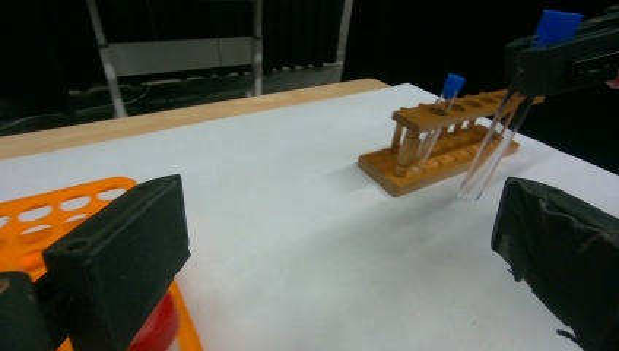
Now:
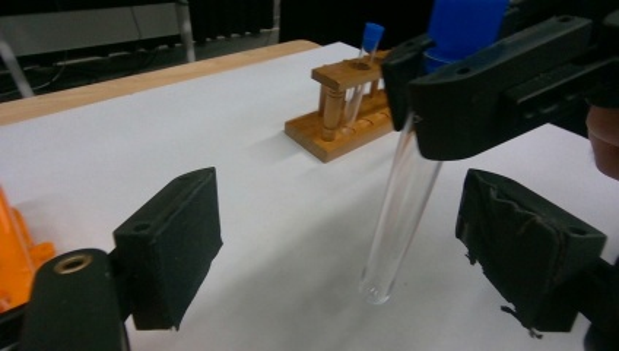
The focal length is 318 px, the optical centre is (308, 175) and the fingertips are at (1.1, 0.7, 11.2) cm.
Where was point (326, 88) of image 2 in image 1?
[403, 128]
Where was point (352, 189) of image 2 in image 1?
[420, 225]
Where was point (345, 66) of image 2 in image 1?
[424, 111]
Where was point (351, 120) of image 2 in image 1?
[422, 160]
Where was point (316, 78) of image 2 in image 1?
[396, 119]
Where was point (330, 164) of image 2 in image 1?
[400, 199]
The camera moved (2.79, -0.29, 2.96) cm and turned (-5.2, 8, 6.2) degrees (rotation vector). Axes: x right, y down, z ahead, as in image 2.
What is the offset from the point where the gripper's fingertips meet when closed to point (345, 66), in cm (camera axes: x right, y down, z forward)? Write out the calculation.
Same point in image 1: (424, 111)
Lens distortion: small
With the camera's turn undone = (424, 111) rotated by (5.2, -8, -6.2) degrees = (369, 74)
Parallax in x = 369 - 345 = 24 px
Pixels from centre = 369 - 308 = 61 px
Depth = (focal length · move right - pixels from centre · move ahead) / parallax = (318 · 2.79 - 61 · 2.96) / 24 = (887.22 - 180.56) / 24 = 706.66 / 24 = 29.4 cm
Right of the camera = (x - centre x) · depth / focal length = (345 - 308) · 29.4 / 318 = 3.4 cm
Down from the camera = (y - centre y) · depth / focal length = (66 - 175) · 29.4 / 318 = -10.1 cm
Offset = (right, down, depth) - fingertips = (3.4, -10.1, 29.4) - (1.1, 0.7, 11.2) = (2.3, -10.8, 18.2) cm
Would the fingertips close on that exact spot? no
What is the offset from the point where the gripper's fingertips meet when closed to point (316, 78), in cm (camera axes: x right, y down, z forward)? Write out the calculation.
Same point in image 1: (396, 119)
Lens distortion: small
With the camera's turn undone = (396, 119) rotated by (5.2, -8, -6.2) degrees = (343, 84)
Parallax in x = 343 - 316 = 27 px
Pixels from centre = 343 - 308 = 35 px
Depth = (focal length · move right - pixels from centre · move ahead) / parallax = (318 · 2.79 - 35 · 2.96) / 27 = (887.22 - 103.6) / 27 = 783.62 / 27 = 29.0 cm
Right of the camera = (x - centre x) · depth / focal length = (316 - 308) · 29.0 / 318 = 0.7 cm
Down from the camera = (y - centre y) · depth / focal length = (78 - 175) · 29.0 / 318 = -8.8 cm
Offset = (right, down, depth) - fingertips = (0.7, -8.8, 29.0) - (1.1, 0.7, 11.2) = (-0.4, -9.5, 17.8) cm
Would the fingertips close on that exact spot? no
